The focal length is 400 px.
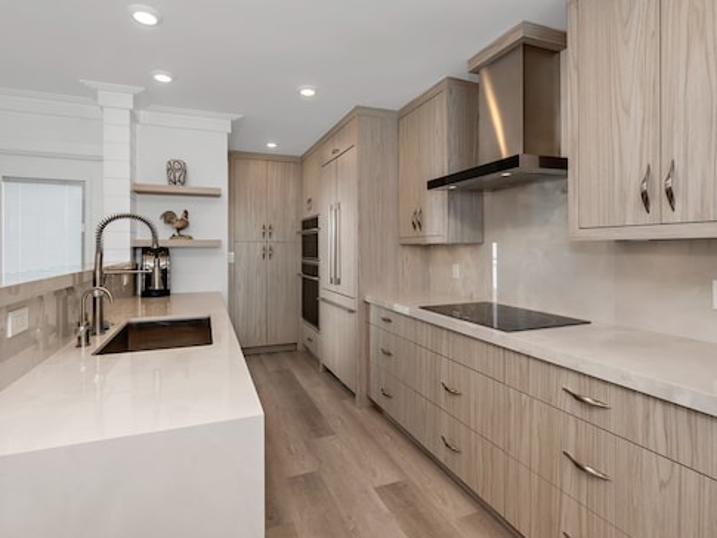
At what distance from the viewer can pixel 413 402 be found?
2.53 meters

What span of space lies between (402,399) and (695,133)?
2.03m

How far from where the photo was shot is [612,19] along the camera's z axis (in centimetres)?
154

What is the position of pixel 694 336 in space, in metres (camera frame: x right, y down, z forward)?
(1.32, 0.26, 1.62)

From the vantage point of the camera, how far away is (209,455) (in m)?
0.92

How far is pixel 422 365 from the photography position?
2430 millimetres

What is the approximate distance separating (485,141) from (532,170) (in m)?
0.51

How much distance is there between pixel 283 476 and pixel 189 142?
104 inches

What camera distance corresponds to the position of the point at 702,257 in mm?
1593

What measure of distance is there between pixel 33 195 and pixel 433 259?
10.6 feet

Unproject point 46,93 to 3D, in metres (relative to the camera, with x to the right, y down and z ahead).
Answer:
(-2.27, -1.28, 2.86)

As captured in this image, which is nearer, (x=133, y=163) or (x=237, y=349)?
(x=237, y=349)

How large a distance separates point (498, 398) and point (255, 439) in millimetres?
1216

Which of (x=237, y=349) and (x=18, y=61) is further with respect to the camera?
(x=18, y=61)

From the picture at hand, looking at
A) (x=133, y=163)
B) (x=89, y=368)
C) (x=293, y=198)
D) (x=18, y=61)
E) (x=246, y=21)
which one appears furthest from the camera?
(x=293, y=198)

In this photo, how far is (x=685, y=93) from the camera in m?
1.33

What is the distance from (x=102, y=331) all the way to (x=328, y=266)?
2182mm

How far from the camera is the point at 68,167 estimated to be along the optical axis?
10.4 ft

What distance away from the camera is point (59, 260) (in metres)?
3.22

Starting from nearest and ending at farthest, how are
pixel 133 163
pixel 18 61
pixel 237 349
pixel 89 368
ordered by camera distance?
pixel 89 368
pixel 237 349
pixel 18 61
pixel 133 163

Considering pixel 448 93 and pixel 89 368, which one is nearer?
pixel 89 368

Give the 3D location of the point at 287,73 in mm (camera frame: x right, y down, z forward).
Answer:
(-451, -1240, 2500)

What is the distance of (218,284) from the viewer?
11.7 ft
